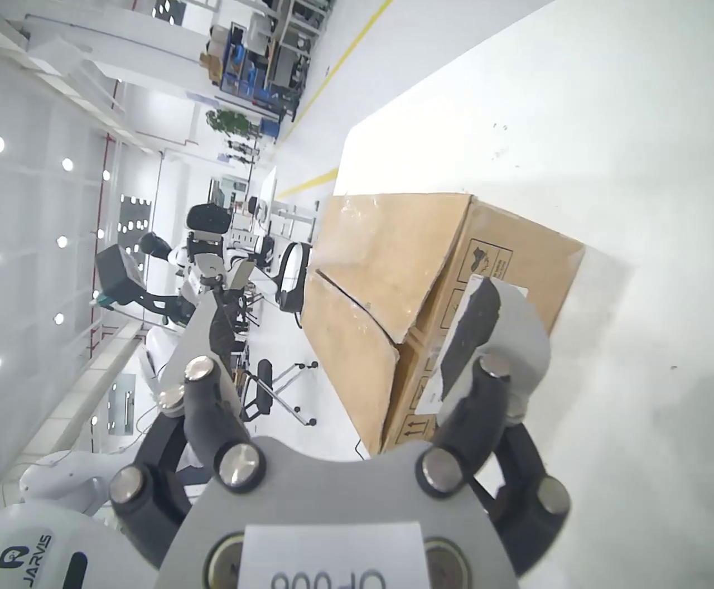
The z-distance from the camera to the surface at (456, 354) is 0.09m.
The camera sees the surface at (127, 177) at a depth of 6.17m.
The camera depth at the surface at (138, 148) is 6.19m.
In terms of distance to the camera, between the surface at (392, 97) and the surface at (546, 62) the larger belongs to the surface at (392, 97).
The surface at (326, 396) lies at roughly 2.13m from the camera.
Straight-line distance, the surface at (392, 97) to the surface at (326, 396): 2.33m.
